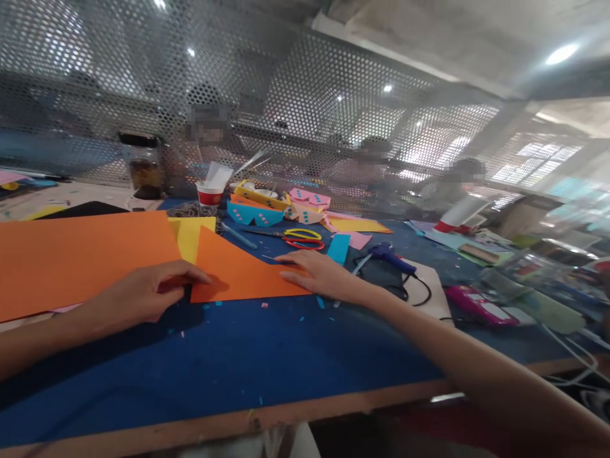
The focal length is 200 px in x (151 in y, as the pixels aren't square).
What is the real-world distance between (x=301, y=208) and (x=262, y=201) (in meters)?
0.120

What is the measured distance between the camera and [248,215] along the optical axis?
48.0 cm

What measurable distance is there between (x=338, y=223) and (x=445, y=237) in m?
0.443

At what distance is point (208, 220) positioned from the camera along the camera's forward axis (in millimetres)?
412

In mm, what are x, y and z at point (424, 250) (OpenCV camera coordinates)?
(354, 87, 643)

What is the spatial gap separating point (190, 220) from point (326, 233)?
1.136ft

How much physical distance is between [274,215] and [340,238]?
0.646 feet

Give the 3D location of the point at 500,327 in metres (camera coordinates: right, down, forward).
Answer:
(0.326, 0.221, 0.376)

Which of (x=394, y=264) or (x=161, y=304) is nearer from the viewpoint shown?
(x=161, y=304)

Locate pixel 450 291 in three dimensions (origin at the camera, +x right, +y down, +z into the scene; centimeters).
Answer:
(29.2, 16.8, 44.2)

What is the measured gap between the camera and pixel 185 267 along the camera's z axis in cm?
24.0

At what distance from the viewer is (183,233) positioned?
0.363 meters

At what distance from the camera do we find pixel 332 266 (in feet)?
1.032

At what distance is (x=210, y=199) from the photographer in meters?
0.488

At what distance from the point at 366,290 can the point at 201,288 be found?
234 millimetres

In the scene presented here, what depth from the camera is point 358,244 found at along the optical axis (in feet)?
1.820

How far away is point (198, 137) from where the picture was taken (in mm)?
848

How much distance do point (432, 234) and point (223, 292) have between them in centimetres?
78.2

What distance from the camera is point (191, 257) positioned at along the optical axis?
32.1 cm
